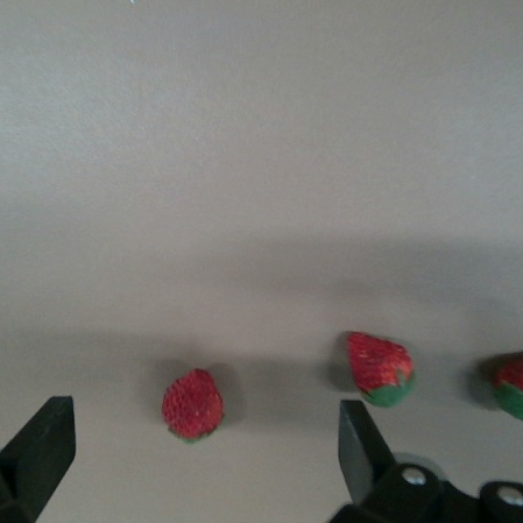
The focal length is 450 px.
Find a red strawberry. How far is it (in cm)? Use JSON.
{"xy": [381, 362], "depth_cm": 21.9}
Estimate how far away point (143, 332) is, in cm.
24.5
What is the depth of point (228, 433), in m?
0.253
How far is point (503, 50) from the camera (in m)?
0.217
